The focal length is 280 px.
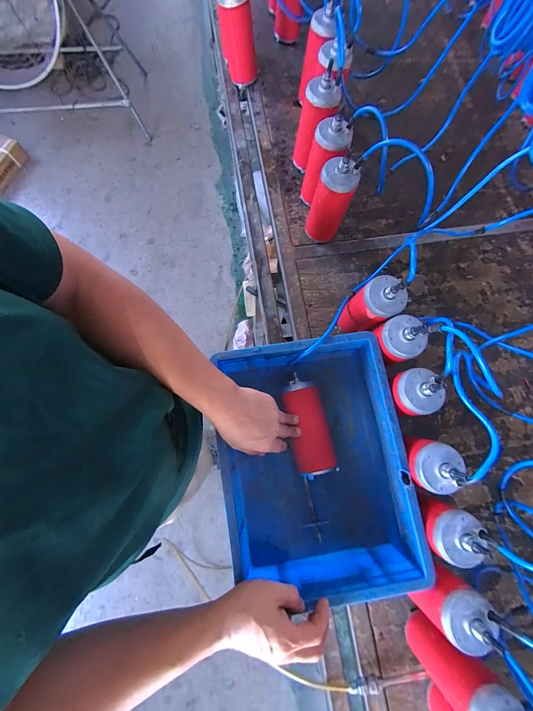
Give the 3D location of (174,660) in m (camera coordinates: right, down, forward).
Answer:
(-0.105, 0.349, 0.321)

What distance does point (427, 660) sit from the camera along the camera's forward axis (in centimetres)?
48.3

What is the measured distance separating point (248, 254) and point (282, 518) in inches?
50.15

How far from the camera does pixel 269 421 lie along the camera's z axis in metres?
0.426

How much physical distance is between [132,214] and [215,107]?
75.5 cm

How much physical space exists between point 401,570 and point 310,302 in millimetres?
523

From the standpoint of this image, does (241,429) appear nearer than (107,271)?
No

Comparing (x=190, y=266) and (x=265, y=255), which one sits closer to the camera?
(x=265, y=255)

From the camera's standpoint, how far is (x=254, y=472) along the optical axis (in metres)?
0.564

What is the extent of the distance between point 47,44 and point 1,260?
2197 millimetres

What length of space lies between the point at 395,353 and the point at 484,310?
37.4cm

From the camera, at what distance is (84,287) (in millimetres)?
296

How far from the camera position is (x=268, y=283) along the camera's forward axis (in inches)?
26.15

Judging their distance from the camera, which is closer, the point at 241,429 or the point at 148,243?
the point at 241,429

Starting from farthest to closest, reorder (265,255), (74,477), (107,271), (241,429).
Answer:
(265,255) > (241,429) > (107,271) > (74,477)

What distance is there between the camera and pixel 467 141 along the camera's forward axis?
766 mm

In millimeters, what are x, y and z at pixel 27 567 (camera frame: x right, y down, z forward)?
(-150, 133, 176)

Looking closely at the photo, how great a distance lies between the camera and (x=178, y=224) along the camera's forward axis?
60.36 inches

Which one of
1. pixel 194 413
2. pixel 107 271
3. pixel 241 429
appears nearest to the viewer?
pixel 107 271

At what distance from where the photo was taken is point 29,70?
136.3 cm

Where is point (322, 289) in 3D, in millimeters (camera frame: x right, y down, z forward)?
(133, -157, 668)

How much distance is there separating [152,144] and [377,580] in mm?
2120

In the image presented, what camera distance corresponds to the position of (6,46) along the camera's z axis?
1.311 meters
